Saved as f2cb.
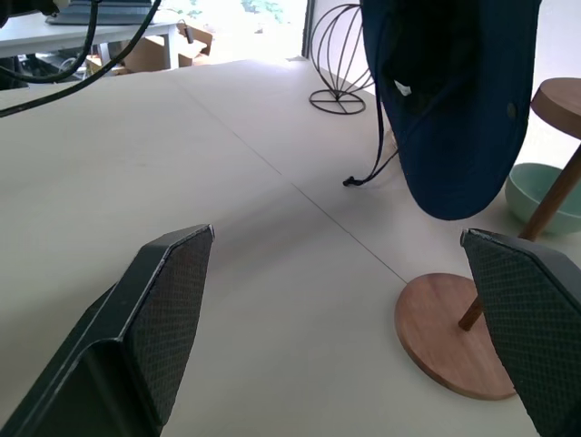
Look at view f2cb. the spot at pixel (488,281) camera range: 9.1 cm
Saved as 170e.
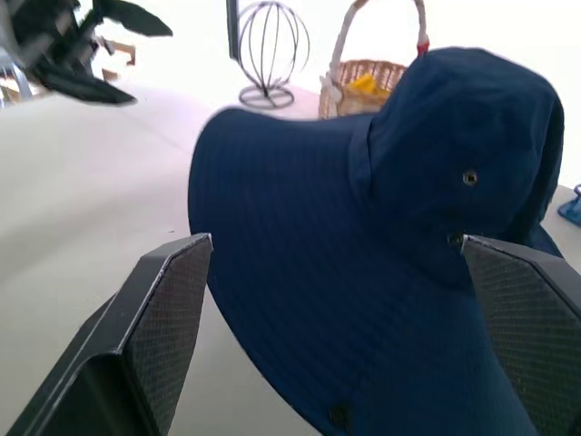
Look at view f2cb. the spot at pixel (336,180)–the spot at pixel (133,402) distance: 48.1 cm
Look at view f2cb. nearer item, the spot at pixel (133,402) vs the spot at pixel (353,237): the spot at pixel (133,402)
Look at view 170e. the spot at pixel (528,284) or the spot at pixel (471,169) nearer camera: the spot at pixel (528,284)
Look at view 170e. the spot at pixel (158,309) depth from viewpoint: 6.8 cm
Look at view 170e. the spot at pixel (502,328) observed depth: 8.5 cm
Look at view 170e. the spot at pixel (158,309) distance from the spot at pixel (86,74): 28.1 cm
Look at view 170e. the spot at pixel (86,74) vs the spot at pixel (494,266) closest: the spot at pixel (494,266)
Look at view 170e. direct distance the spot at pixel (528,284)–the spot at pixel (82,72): 31.9 cm
